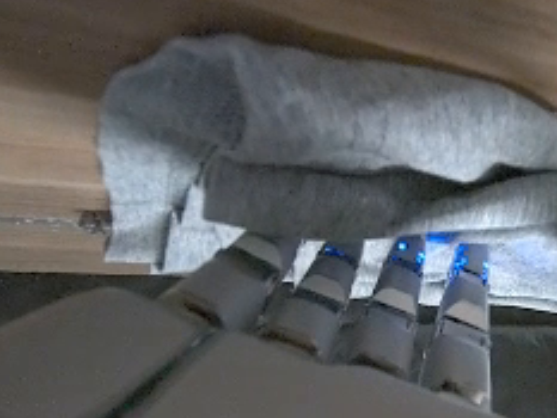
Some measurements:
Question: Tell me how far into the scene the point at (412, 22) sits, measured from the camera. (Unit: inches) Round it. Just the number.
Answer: 4

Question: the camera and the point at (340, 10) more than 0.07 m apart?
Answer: Yep

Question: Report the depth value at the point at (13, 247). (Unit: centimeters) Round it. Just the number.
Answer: 38

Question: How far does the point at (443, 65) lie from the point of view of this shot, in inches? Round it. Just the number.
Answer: 4

